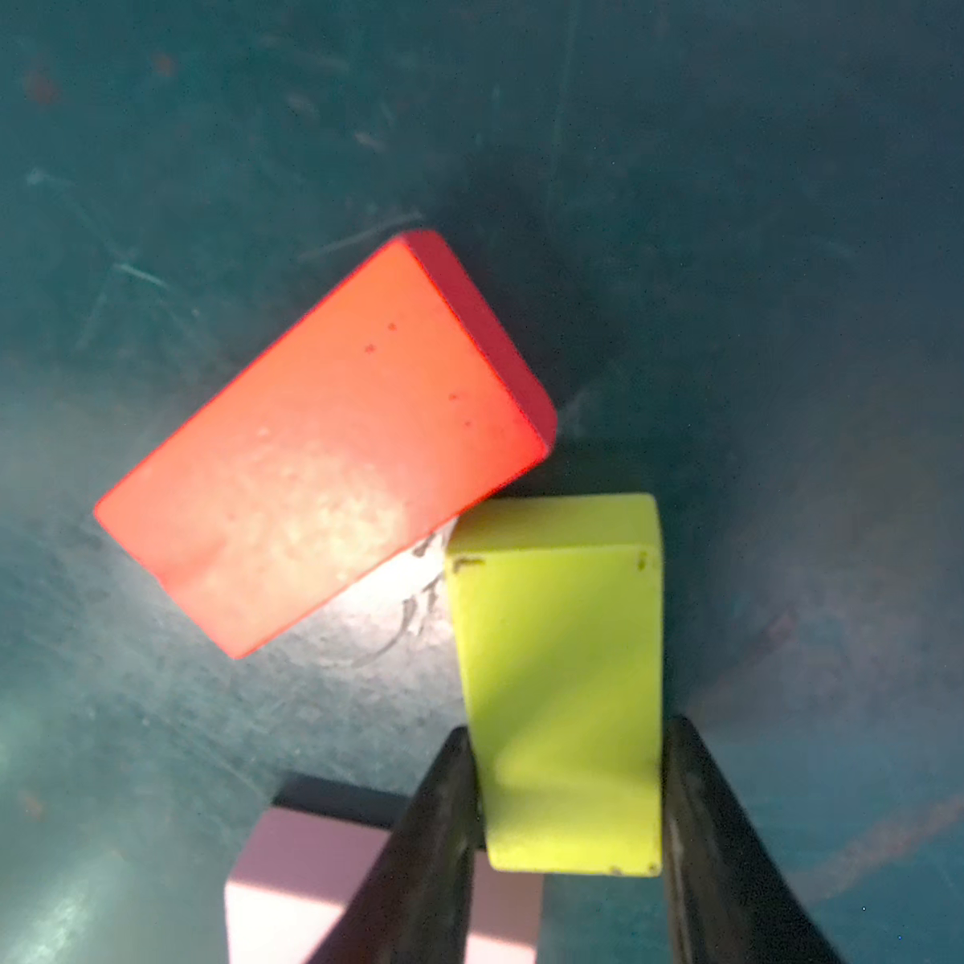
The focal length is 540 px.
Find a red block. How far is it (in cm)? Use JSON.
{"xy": [387, 416], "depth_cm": 6.6}
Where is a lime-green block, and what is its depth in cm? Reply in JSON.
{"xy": [553, 567], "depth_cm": 7.1}
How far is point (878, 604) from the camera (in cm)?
8.6
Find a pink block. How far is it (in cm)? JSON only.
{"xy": [307, 855], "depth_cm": 10.6}
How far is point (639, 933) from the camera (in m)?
0.12
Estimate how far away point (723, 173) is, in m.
0.07
